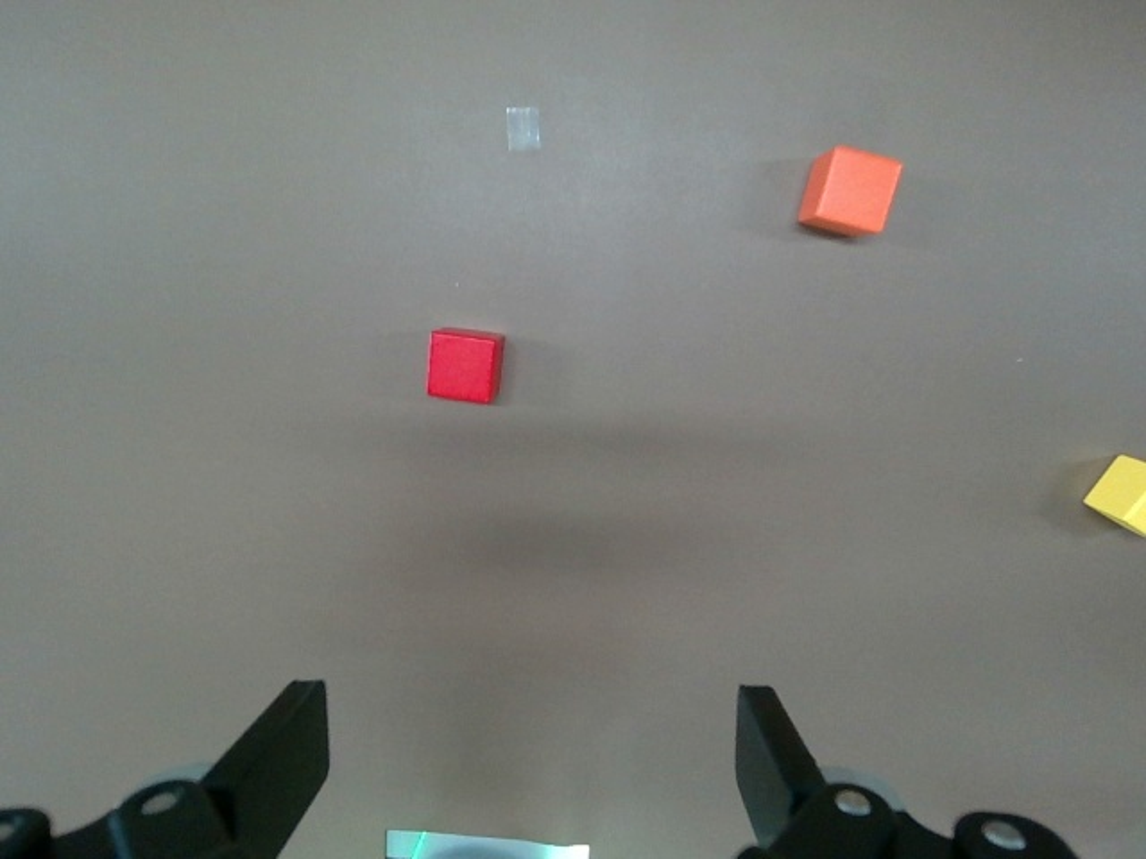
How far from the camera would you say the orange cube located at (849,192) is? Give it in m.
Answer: 0.486 m.
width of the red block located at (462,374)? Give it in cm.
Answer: 5.3 cm.
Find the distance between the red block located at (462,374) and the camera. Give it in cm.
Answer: 51.8 cm.
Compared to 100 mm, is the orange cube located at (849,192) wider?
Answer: No.
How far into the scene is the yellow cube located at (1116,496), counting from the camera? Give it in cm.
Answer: 55.9 cm.
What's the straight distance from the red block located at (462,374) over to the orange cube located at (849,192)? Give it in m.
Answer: 0.306 m.
